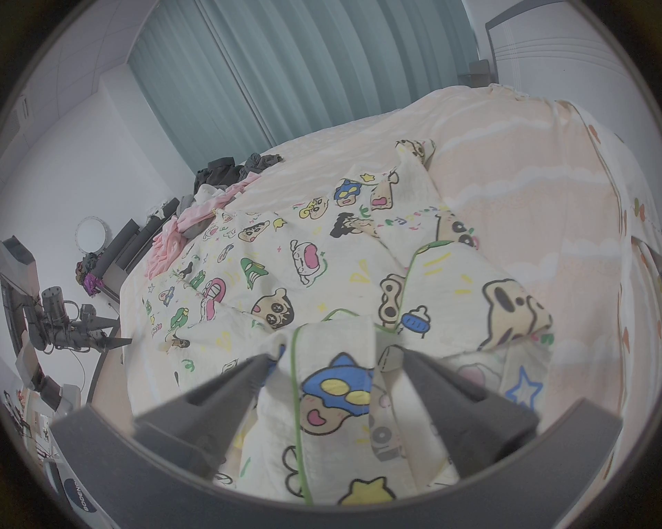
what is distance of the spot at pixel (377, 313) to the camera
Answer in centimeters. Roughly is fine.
Looks like 12cm.

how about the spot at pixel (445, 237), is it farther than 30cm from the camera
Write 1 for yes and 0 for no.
0

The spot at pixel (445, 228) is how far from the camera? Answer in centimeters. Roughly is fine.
Approximately 11cm.

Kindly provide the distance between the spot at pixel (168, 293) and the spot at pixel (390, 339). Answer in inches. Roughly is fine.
Roughly 15in.

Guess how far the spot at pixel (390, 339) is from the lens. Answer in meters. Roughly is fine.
I'd say 0.10m.

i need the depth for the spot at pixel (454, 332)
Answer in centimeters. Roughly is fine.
The spot at pixel (454, 332) sits about 8cm away.

